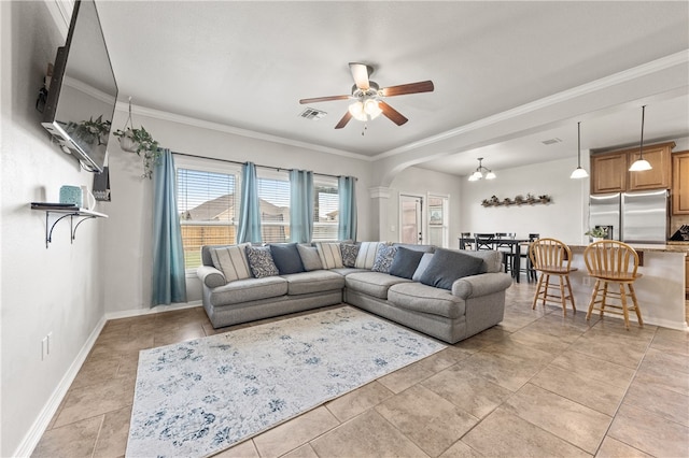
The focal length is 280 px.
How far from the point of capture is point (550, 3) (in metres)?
1.99

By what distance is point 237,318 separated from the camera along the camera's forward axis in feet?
10.7

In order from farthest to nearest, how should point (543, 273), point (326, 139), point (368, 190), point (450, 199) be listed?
point (450, 199) → point (368, 190) → point (326, 139) → point (543, 273)

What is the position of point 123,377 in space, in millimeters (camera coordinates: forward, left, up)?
(2172, 1745, -1176)

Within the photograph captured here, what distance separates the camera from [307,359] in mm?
2438

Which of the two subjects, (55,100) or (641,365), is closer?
(55,100)

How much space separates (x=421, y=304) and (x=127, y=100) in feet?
14.2

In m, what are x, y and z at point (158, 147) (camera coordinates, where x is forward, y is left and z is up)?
(3.79, 2.56, 1.12)

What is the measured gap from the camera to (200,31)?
7.45 ft

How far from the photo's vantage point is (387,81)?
119 inches

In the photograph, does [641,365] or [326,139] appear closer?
[641,365]

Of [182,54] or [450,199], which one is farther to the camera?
[450,199]

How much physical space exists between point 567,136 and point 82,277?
7.08 m

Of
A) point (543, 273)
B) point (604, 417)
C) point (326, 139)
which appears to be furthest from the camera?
point (326, 139)

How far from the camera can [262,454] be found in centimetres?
143

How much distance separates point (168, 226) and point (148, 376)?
7.23ft

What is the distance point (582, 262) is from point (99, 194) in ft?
20.0

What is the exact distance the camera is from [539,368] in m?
2.29

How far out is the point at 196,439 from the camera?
1.54 meters

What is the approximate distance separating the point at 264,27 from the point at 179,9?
23.8 inches

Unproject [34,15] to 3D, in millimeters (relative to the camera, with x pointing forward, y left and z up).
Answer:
(1540, 1731, 1195)

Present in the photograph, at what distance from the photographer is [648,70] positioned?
8.75ft

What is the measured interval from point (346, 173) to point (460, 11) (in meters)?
3.90
